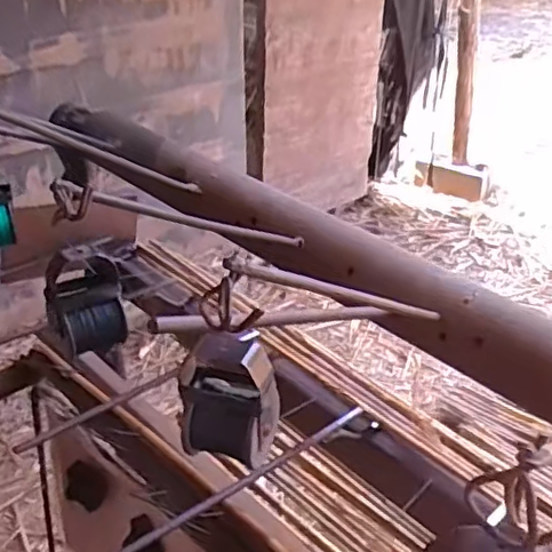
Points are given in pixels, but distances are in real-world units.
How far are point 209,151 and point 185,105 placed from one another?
229 mm

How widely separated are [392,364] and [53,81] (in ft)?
4.79

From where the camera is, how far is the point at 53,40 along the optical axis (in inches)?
81.34

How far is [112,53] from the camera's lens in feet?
7.22

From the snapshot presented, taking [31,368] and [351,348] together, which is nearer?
[31,368]

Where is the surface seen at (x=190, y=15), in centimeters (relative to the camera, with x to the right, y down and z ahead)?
(-30.4, -92.3, 236.8)

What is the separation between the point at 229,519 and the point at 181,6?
2.02 metres

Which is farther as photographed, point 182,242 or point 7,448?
point 182,242

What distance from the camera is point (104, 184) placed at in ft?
3.52

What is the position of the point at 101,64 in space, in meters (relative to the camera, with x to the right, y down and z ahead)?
(-0.574, -0.694, 2.187)

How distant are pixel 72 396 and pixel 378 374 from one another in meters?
1.40

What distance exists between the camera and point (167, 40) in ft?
7.64

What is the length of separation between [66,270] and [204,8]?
2158mm

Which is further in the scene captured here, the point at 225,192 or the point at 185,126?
the point at 185,126

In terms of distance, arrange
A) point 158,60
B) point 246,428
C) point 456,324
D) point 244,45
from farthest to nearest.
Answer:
point 244,45 → point 158,60 → point 456,324 → point 246,428

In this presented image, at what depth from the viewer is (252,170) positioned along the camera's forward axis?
110.13 inches

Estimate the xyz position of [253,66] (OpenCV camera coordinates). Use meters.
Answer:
(-0.093, -0.847, 2.701)

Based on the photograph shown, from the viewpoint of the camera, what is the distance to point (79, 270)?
1.528 feet

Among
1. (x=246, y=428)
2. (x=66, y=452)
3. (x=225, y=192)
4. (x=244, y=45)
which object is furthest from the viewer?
(x=244, y=45)

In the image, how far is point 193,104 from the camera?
94.43 inches

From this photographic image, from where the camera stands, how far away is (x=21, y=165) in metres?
2.09

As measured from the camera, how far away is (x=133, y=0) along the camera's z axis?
2189 mm

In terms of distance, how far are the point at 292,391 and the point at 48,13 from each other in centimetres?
169.9
